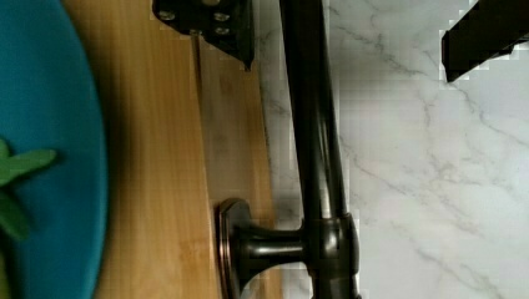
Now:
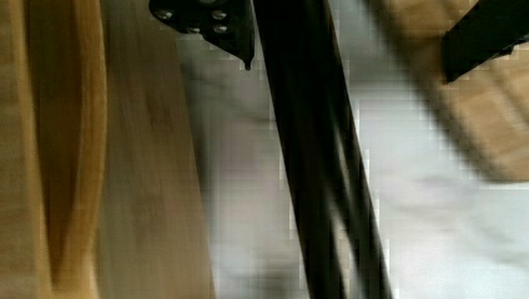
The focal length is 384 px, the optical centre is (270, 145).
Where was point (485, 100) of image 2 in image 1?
out of view
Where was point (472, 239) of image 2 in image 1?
out of view
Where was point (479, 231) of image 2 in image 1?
out of view
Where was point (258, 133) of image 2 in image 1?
[407, 82]
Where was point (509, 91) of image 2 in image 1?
out of view
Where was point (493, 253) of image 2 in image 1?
out of view
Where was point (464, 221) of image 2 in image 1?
out of view
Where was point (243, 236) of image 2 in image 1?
[392, 156]
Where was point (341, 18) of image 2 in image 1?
out of view
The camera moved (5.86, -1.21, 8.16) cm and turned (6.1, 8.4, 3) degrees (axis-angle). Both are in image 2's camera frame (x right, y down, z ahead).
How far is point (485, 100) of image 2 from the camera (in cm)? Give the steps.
In image 1: out of view, so can't triangulate
Depth ≈ 17.5 cm
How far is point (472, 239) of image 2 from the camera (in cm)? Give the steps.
In image 1: out of view, so can't triangulate
Depth ≈ 18.5 cm
